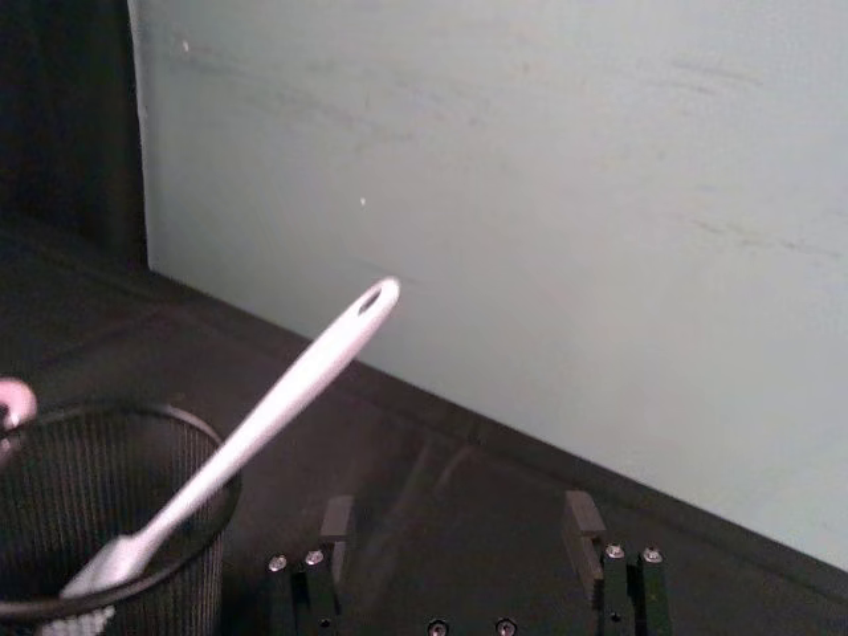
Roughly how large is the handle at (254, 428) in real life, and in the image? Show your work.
True size ≈ 12.2 cm
Opposite edges: (141, 542), (398, 285)
Size in the image = √((398 − 141)² + (542 − 285)²) = 363 px
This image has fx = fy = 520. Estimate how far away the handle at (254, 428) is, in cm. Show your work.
Depth = focal length × true size ÷ size in the image = 520 × 12.2 ÷ 363 = 17.5 cm
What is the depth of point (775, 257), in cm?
56.9
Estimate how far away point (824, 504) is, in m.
0.654
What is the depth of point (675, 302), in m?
0.628
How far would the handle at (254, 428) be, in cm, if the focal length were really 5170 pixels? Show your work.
Depth = focal length × true size ÷ size in the image = 5170 × 12.2 ÷ 363 = 173.8 cm
